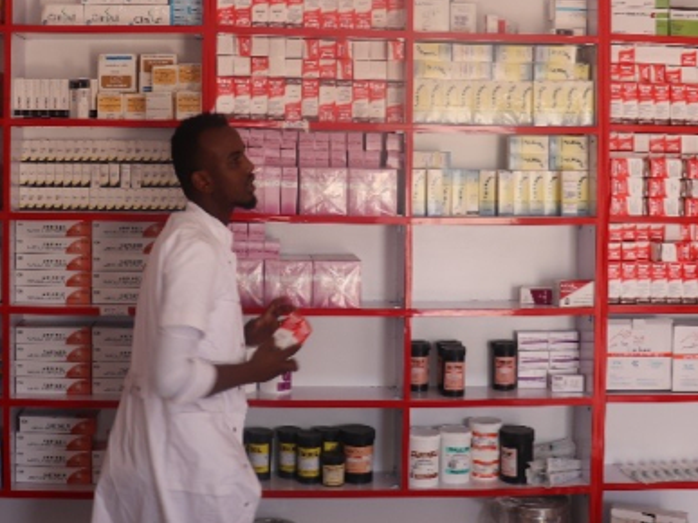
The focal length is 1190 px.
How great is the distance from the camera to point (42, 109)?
15.1ft

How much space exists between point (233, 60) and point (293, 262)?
0.82 metres

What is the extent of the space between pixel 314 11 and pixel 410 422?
1.70m

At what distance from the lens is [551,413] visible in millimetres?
5189

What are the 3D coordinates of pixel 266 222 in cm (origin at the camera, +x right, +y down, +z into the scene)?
(-33, -16, 475)

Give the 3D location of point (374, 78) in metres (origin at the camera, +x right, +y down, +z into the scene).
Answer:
(0.10, -0.72, 4.65)

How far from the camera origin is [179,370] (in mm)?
3105

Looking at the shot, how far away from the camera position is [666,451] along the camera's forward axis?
17.2 ft

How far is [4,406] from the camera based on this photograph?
15.4 feet

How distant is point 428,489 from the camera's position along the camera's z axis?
15.7 ft

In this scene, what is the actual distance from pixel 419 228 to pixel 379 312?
0.54m

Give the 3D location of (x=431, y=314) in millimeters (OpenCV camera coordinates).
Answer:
(326, 210, 4686)

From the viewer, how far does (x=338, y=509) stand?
512 cm

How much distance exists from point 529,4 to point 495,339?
1.43m

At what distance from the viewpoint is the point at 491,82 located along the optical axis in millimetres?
4722

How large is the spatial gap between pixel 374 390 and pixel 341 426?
21 cm

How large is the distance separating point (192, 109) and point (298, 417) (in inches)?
55.5

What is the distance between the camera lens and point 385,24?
15.3ft
